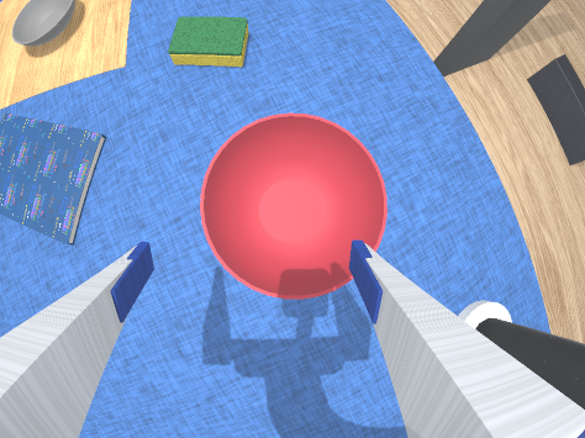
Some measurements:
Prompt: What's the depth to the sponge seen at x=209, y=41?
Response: about 307 mm

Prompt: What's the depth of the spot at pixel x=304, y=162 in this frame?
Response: about 319 mm

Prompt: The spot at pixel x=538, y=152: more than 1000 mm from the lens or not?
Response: yes

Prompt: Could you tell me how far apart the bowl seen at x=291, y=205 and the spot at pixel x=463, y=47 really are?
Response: about 1299 mm

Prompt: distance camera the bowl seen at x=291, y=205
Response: about 322 mm

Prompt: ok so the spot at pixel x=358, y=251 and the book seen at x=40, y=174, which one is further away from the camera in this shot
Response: the book seen at x=40, y=174

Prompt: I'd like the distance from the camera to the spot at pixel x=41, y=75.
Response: about 315 mm

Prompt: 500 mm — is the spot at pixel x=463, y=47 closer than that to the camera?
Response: no

